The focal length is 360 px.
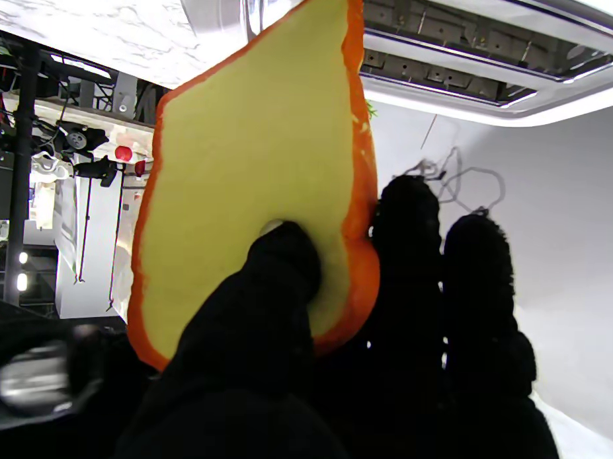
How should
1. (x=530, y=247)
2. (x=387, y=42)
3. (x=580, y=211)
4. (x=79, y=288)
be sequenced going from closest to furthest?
(x=387, y=42) → (x=580, y=211) → (x=530, y=247) → (x=79, y=288)

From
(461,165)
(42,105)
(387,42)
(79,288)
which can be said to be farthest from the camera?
(79,288)

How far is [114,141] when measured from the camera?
60.10 inches

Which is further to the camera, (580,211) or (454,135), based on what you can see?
(454,135)

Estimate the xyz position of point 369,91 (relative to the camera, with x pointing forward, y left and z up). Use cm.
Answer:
(22.2, -3.9, 8.4)

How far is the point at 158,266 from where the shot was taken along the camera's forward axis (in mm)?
130

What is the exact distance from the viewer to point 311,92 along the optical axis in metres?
0.112

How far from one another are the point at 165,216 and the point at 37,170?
1.684 meters

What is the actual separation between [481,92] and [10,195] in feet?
4.251

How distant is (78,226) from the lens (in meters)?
3.050

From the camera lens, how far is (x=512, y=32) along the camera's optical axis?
5.81 inches

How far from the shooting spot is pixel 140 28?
556mm

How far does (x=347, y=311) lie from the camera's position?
96 millimetres

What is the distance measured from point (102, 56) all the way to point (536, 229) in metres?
0.822

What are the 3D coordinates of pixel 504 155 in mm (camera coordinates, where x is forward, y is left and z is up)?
(614, -344, 128)

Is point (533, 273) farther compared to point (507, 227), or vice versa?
point (507, 227)

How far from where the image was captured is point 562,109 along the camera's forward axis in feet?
0.641

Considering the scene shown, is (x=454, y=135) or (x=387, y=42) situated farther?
(x=454, y=135)

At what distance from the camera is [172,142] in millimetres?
133

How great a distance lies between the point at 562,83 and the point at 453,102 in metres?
0.062

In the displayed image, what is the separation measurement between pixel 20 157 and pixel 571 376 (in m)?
1.406

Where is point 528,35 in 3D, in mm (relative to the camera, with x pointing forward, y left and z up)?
(148, -93, 81)

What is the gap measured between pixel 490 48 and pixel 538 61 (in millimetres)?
25
